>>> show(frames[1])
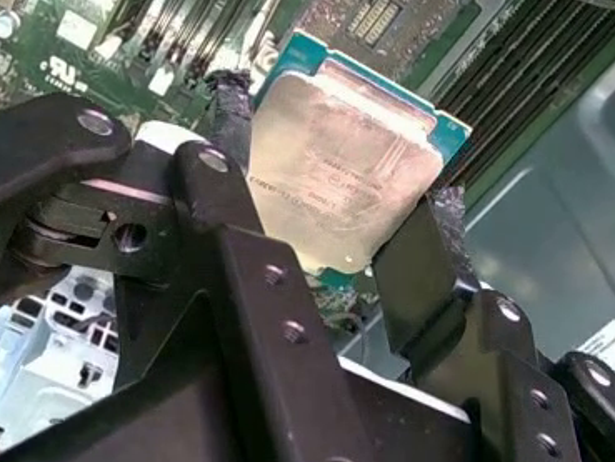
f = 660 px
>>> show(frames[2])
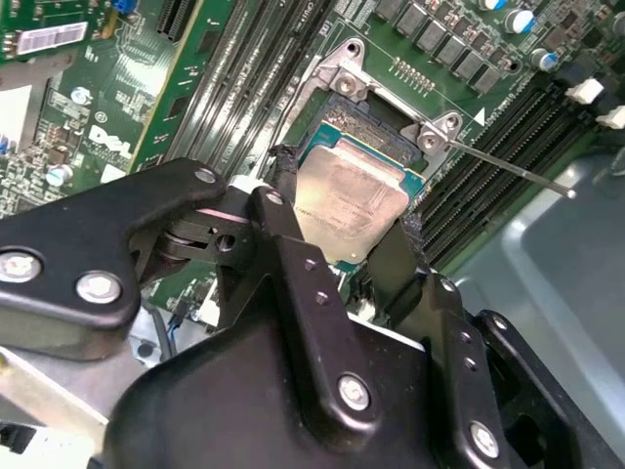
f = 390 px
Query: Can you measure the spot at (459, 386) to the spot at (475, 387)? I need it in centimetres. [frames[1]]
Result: 0.6 centimetres
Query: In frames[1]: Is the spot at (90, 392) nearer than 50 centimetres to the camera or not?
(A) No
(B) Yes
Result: (B)
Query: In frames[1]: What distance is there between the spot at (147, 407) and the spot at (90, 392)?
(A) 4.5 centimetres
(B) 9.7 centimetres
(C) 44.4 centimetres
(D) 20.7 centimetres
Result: (D)
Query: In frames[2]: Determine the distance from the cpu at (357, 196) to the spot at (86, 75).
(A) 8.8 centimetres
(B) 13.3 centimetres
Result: (B)
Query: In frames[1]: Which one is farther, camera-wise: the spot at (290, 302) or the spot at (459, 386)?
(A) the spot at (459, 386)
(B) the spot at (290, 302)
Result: (A)
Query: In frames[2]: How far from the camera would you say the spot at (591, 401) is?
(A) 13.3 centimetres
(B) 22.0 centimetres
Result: (A)
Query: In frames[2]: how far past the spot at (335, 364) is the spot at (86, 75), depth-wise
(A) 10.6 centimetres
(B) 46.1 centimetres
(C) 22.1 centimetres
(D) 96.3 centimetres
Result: (A)
